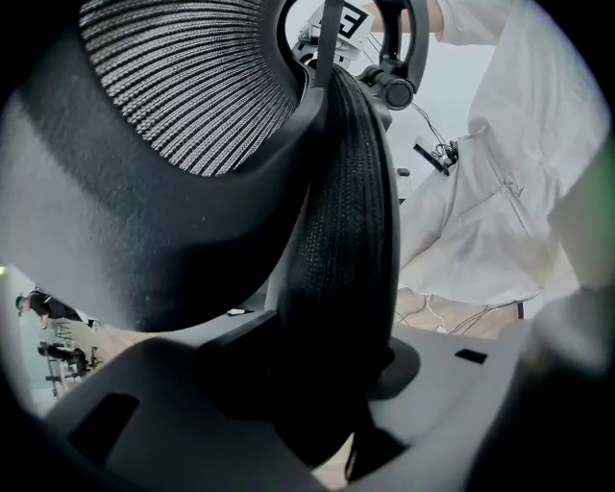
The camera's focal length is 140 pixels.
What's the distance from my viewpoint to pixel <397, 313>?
Depth: 95.4 cm.
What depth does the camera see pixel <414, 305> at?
95.6 cm or so.
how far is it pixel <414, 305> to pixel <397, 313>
About 16.9 cm apart.
